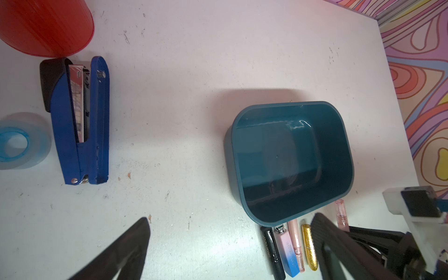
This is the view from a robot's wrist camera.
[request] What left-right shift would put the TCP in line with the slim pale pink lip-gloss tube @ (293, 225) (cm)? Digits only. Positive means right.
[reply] 12.7
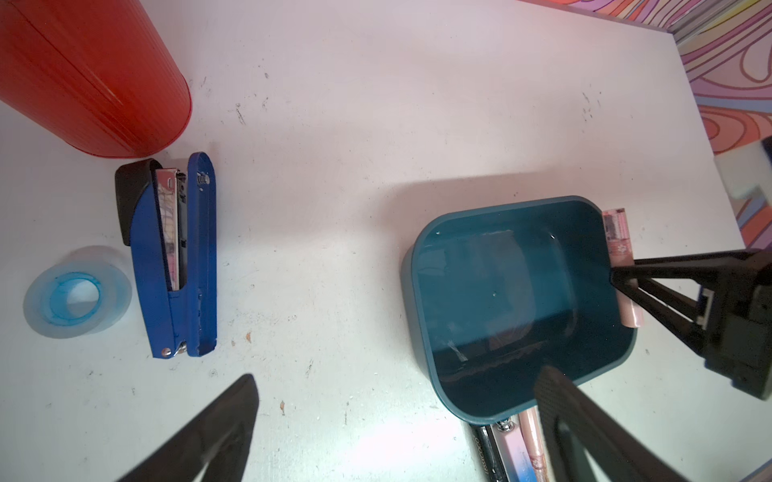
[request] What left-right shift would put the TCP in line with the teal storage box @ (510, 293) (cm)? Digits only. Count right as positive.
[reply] 14.5
